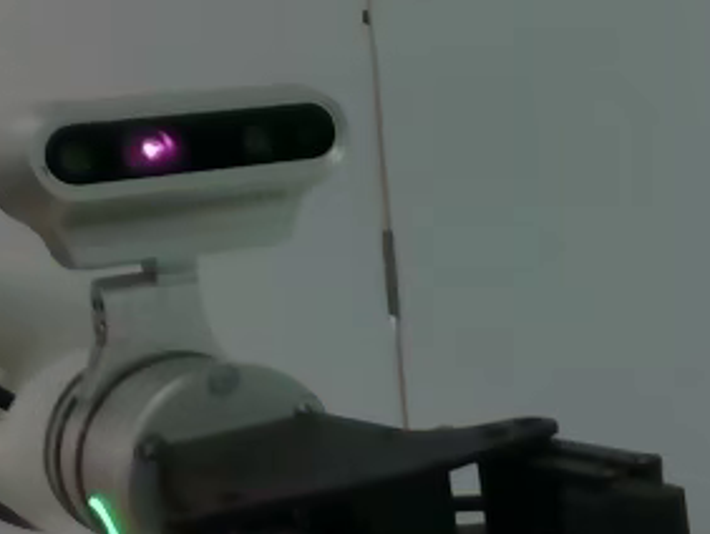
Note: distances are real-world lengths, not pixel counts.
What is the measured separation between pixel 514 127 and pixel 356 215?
0.290 feet

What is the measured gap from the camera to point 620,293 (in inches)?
29.73

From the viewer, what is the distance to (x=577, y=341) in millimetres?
759

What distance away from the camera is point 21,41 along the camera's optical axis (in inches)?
28.42

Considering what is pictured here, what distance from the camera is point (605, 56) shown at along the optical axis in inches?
28.88

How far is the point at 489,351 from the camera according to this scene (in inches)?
29.82

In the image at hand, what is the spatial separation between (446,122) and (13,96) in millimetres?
200

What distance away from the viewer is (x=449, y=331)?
755 millimetres

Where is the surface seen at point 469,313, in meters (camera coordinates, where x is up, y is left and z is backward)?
(-0.023, -0.056, -0.754)

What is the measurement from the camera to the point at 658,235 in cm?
75.1

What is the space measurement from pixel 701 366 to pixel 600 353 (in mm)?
53

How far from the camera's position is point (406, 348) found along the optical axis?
0.756 metres

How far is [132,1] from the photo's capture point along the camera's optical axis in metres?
0.720

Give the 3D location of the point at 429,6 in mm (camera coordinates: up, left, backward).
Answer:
(124, -35, -725)

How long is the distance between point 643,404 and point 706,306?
60mm

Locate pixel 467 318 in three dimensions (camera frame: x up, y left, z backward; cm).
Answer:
(-2.6, -5.5, -75.4)

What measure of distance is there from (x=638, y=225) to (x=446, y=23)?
0.138 m

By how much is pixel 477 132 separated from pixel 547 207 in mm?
52
